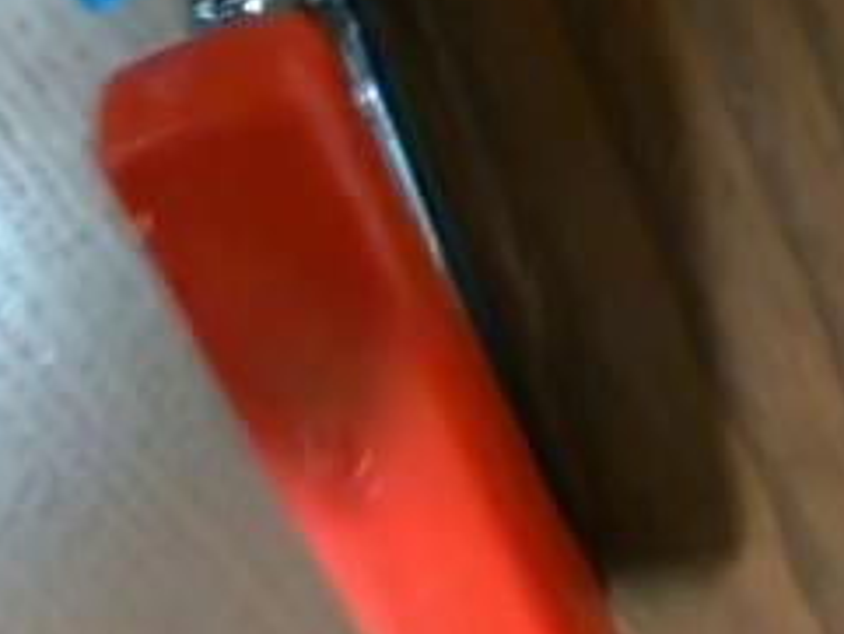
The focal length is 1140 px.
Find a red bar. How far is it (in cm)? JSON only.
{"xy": [243, 159], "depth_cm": 8.5}
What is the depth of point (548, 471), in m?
0.143
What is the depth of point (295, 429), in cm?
9.7
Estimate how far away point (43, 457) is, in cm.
14.4
